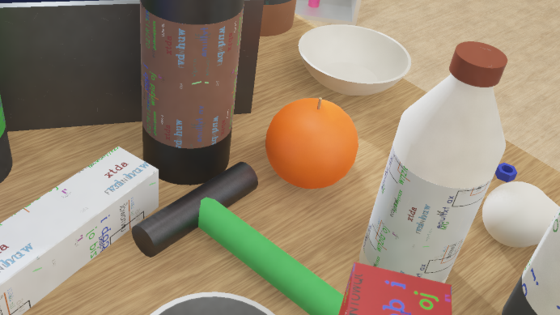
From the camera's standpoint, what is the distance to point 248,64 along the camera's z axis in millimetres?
585

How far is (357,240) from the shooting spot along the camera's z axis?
50.8 centimetres

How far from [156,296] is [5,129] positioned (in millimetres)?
188

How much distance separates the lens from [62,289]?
17.14 inches

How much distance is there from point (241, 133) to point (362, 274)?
0.361m

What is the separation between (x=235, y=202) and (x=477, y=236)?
0.657ft

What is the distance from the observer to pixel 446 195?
0.402m

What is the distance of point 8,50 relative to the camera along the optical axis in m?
0.509

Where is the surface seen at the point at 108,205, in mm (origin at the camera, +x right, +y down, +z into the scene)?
(-121, 34, 447)

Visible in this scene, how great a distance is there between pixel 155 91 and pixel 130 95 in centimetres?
9.7

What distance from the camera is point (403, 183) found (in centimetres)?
41.4

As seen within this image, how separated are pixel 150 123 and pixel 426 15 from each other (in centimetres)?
231.2

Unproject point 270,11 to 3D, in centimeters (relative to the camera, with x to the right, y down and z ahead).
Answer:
(-1.1, -16.5, 72.5)

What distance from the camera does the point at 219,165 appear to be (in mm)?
538

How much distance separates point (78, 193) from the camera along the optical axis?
1.480 ft

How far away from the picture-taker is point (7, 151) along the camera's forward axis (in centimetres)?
50.8

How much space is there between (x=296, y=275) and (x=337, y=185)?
13.6 cm

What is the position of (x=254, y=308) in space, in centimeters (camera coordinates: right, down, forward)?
(-1.4, 8.1, 34.1)
